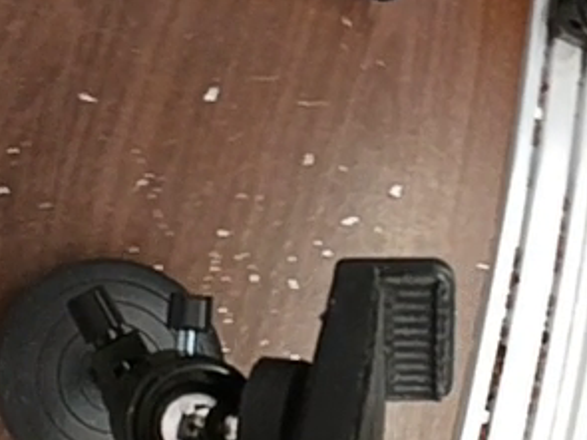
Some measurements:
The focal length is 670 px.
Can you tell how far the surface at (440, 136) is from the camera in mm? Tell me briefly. The camera sees the surface at (440, 136) at a depth of 391 millimetres.
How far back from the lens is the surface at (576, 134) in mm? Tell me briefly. The surface at (576, 134) sits 413 millimetres from the camera.
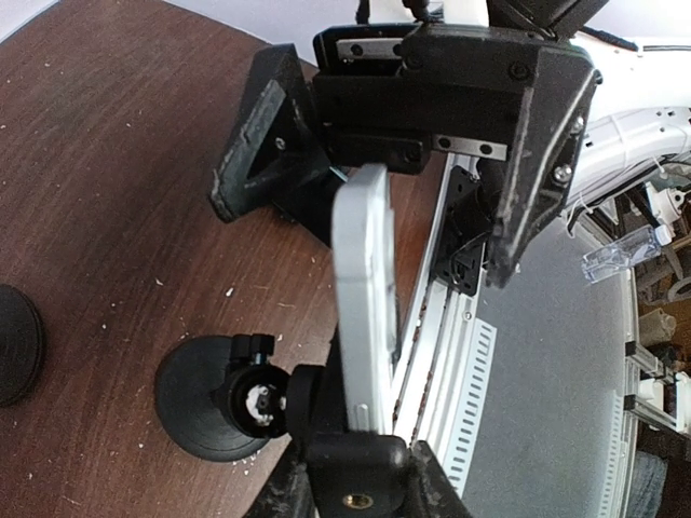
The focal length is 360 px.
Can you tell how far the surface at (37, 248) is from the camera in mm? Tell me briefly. The camera sees the surface at (37, 248) at a depth of 258 millimetres.
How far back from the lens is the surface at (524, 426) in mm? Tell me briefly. The surface at (524, 426) sits 411 millimetres from the camera.
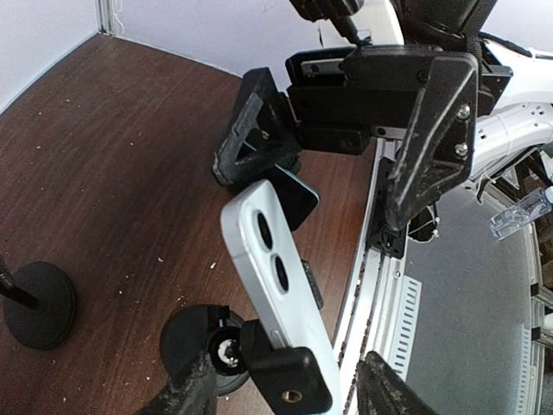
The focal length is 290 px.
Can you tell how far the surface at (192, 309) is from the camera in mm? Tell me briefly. The camera sees the surface at (192, 309) at a depth of 319 millimetres.
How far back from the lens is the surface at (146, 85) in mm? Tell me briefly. The surface at (146, 85) sits 466 millimetres from the camera.
